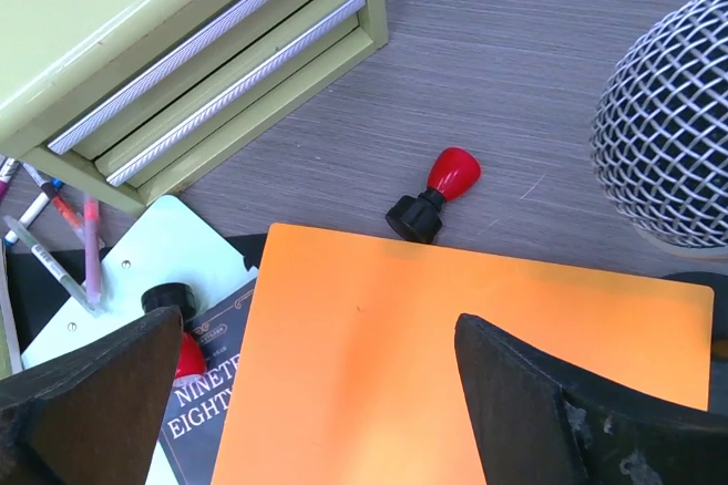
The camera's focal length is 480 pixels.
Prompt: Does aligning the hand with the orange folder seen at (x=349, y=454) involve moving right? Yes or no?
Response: Yes

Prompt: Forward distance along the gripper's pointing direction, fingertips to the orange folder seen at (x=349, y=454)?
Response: Around 3.1 cm

